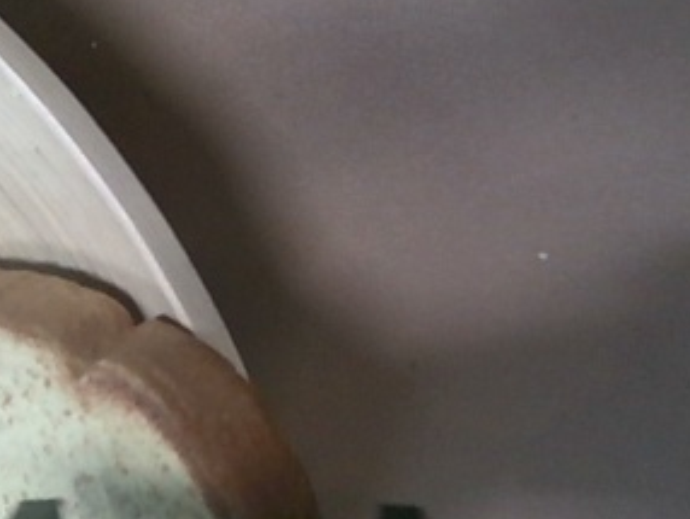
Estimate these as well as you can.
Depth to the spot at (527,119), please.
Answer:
about 0.168 metres
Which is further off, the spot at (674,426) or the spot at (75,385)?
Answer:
the spot at (674,426)
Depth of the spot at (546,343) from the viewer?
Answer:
about 0.184 metres
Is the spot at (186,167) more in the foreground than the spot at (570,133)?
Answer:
no
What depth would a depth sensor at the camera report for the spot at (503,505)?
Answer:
about 0.202 metres
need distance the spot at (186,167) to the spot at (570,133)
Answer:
about 0.080 metres
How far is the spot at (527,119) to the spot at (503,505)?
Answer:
about 0.084 metres
